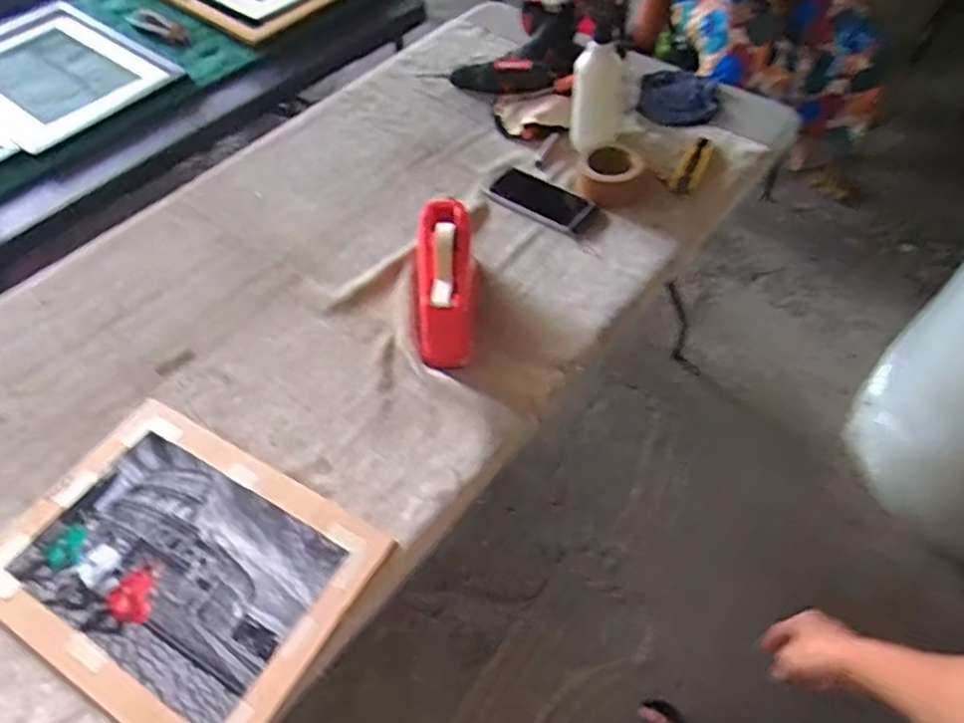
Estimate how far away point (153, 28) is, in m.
1.38
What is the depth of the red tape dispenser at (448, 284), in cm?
87.2
